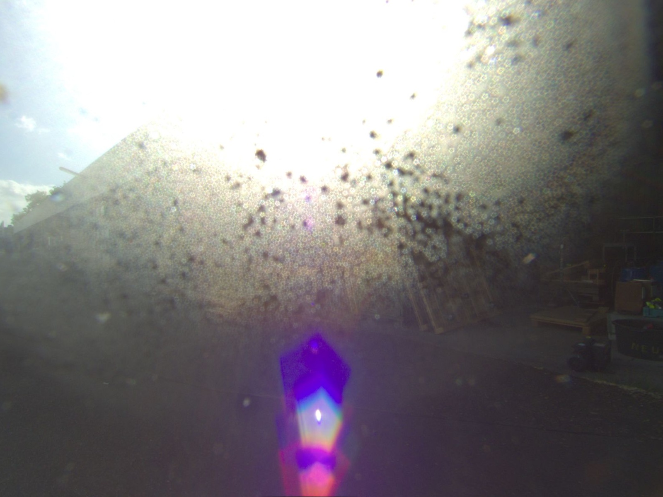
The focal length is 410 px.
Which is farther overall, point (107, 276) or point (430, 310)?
point (107, 276)

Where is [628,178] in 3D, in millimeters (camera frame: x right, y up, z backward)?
(11136, 2532, -16057)

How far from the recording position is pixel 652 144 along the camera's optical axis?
46.5 ft

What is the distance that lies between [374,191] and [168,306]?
17.5 feet

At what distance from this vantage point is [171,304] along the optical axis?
361 inches

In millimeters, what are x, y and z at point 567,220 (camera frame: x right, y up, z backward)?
(9653, 1088, -17347)

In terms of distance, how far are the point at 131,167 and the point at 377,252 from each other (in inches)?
500

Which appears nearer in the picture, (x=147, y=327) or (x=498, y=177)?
(x=147, y=327)

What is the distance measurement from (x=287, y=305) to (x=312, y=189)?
124 inches

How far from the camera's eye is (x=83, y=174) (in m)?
21.5

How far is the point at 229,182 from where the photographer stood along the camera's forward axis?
24586 mm

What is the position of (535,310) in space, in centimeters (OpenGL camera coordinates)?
(388, -114, -798)

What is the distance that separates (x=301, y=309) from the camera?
825cm

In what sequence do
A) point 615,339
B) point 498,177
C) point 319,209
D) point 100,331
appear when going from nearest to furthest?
point 615,339
point 100,331
point 319,209
point 498,177

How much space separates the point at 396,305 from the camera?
6.49 meters

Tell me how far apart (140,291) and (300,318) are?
6.89 metres

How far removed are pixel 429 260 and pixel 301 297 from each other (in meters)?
3.57

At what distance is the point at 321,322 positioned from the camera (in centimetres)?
682

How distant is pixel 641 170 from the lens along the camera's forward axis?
1578 cm

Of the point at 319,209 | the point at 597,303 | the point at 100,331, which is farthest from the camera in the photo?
the point at 319,209

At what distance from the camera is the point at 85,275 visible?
59.6 ft

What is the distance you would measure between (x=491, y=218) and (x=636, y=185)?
8141 mm

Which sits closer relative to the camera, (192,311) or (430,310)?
(430,310)
